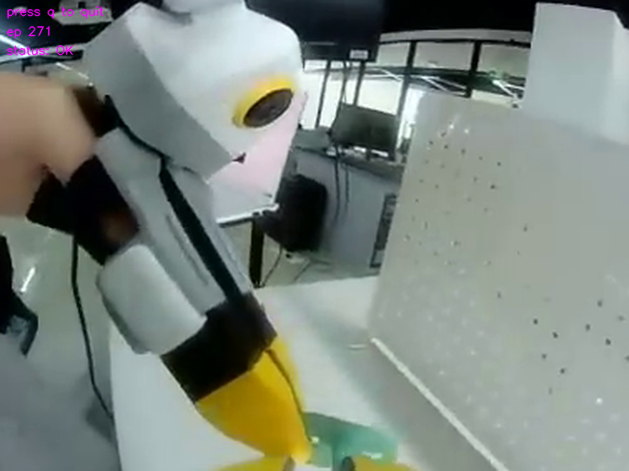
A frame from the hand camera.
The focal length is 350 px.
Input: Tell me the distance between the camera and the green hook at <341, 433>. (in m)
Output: 0.124
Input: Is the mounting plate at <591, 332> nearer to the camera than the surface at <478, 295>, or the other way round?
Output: mounting plate at <591, 332>
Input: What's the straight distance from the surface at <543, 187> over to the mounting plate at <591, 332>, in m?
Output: 0.146
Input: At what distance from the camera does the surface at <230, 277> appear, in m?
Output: 0.136
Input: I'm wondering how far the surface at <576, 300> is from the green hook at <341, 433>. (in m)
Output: 0.271
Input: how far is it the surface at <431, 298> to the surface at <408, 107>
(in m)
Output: 4.564
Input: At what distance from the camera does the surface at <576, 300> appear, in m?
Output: 0.258
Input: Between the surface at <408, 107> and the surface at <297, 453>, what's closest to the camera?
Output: surface at <297, 453>
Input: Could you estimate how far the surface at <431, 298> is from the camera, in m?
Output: 0.428
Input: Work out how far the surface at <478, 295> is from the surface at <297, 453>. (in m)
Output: 0.314
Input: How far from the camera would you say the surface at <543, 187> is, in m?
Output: 0.291
